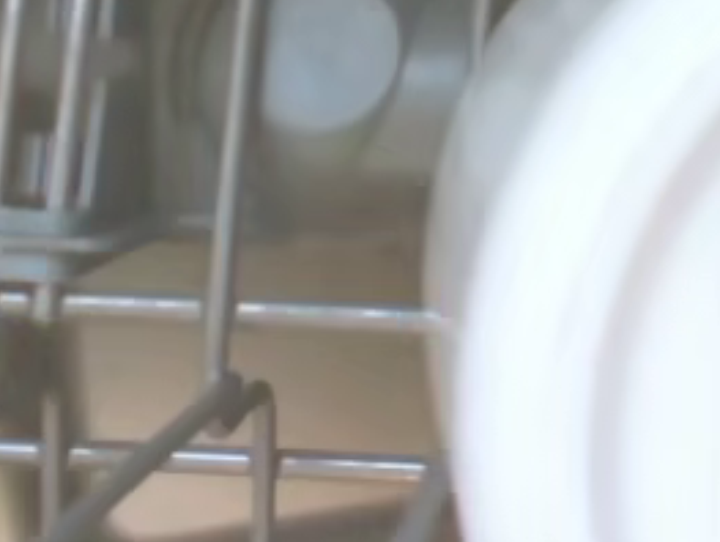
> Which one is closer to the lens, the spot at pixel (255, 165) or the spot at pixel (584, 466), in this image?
the spot at pixel (584, 466)
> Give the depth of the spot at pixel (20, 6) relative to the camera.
about 22.8cm
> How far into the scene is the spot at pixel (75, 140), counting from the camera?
about 22.5cm
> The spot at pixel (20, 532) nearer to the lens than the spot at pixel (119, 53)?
no
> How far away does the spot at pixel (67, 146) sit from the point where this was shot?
about 22.4cm
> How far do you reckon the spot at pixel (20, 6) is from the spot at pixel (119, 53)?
about 1.5cm
